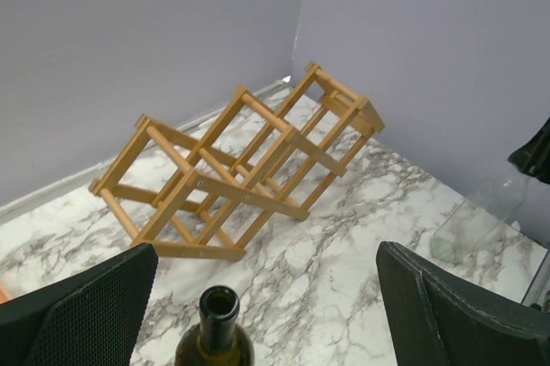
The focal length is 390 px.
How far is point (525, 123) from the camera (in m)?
0.734
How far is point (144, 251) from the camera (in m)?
0.138
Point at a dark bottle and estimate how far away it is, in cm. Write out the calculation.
Location: (213, 360)
Endpoints: (177, 348), (253, 348)
Apparent span = 253 - 177 = 76 px
Physical span ≈ 6.9 cm
Depth = focal length * physical span / apparent span = 390 * 6.9 / 76 = 35.4 cm
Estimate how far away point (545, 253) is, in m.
0.764
